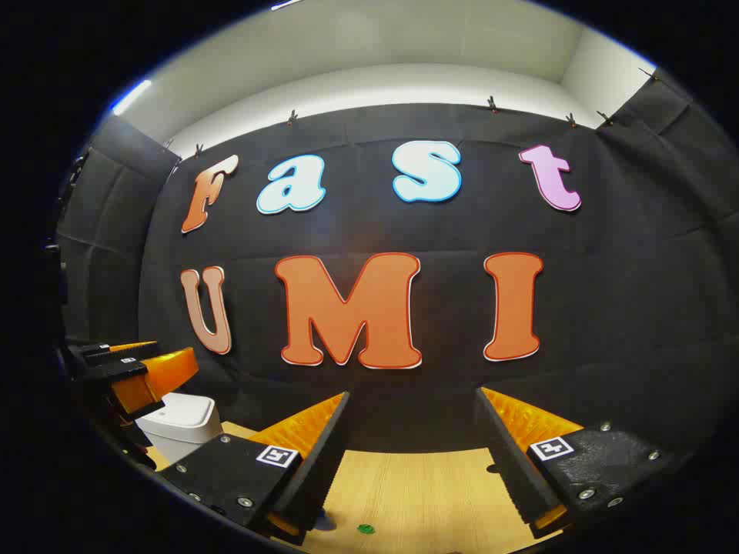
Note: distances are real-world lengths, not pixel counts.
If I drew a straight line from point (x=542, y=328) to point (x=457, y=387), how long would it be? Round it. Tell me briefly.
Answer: Going straight from point (x=542, y=328) to point (x=457, y=387) covers 27 cm.
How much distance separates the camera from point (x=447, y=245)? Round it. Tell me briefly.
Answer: The depth of point (x=447, y=245) is 54 cm.
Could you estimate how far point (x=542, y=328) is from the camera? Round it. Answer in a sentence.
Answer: In this image, the depth of point (x=542, y=328) is roughly 48 cm.
